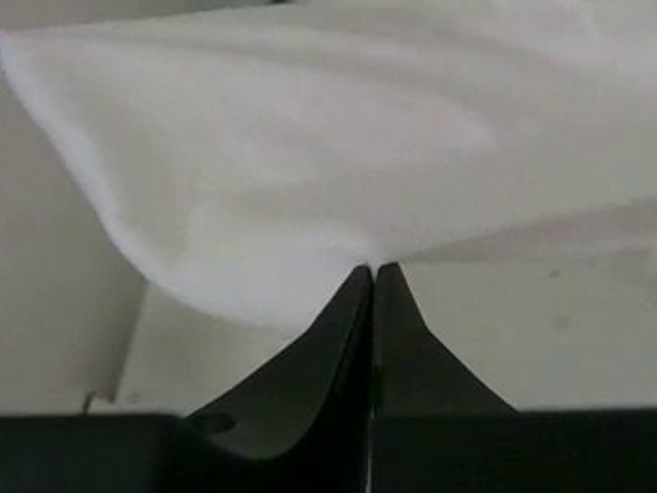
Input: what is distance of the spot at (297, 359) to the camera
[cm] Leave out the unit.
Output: 10
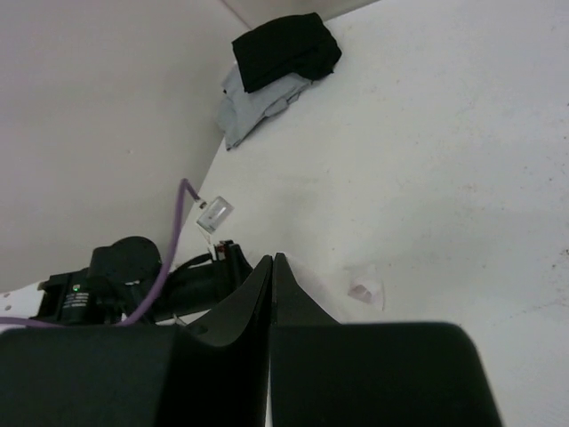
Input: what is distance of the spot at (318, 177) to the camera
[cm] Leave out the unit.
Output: 57
